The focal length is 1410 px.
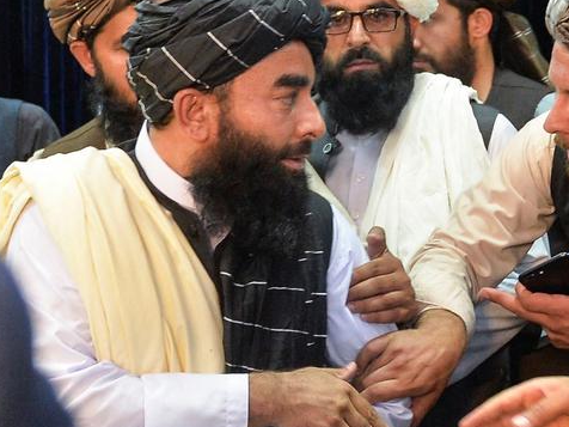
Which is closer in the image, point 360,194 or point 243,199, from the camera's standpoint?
point 243,199

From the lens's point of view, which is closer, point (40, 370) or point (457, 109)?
point (40, 370)

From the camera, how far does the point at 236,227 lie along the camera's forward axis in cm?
252

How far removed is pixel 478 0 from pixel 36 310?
7.69 feet

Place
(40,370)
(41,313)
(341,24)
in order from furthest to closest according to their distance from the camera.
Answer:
(341,24)
(41,313)
(40,370)

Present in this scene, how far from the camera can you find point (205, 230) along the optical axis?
8.28ft

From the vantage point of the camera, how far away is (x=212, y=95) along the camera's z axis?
259 cm

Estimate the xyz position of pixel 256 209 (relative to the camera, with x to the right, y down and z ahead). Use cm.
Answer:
(-5, -1, 252)

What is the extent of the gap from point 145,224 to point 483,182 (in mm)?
848

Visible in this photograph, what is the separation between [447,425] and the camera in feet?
9.97

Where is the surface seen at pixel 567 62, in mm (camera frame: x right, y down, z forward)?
(544, -291, 2699)

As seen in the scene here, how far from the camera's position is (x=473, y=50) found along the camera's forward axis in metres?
4.21

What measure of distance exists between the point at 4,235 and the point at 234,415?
19.3 inches

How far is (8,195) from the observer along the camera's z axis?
8.03 feet

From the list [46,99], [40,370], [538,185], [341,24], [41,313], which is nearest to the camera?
[40,370]

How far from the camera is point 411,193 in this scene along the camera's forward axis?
3266 millimetres

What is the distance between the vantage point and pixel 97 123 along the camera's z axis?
12.1ft

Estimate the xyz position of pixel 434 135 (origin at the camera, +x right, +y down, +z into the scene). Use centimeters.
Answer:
(36, -19, 337)

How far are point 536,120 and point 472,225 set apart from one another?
26 centimetres

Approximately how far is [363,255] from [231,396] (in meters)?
0.58

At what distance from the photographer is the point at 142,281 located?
93.6 inches

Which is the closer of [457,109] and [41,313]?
[41,313]

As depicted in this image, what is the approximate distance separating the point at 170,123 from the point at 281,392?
22.4 inches
